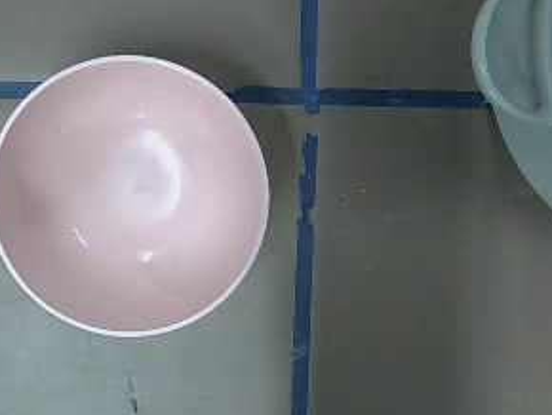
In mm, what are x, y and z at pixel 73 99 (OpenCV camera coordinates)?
(-111, -59, 477)

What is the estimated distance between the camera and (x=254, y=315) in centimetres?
53.4

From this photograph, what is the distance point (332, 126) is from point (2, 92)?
19.5 centimetres

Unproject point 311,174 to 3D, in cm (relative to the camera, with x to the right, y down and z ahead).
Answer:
(2.1, -2.0, 52.6)

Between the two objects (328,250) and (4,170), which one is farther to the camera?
(328,250)

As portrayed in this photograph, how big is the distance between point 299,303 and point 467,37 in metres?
0.185

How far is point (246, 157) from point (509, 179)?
6.45 inches

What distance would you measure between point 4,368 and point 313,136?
23.5cm

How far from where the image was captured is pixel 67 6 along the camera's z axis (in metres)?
0.505

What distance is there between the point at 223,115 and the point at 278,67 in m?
0.062

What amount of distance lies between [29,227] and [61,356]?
0.093 m

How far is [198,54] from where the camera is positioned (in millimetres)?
513

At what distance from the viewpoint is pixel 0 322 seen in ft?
1.723

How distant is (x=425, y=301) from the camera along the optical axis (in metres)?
0.539

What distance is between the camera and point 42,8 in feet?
1.655

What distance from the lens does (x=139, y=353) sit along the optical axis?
532 millimetres

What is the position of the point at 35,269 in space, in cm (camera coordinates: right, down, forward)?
(-13.1, 3.4, 47.3)

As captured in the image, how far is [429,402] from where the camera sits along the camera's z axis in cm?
54.7

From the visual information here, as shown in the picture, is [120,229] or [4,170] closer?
[4,170]

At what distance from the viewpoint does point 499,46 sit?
43.4 centimetres

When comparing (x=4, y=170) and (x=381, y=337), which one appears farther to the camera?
(x=381, y=337)
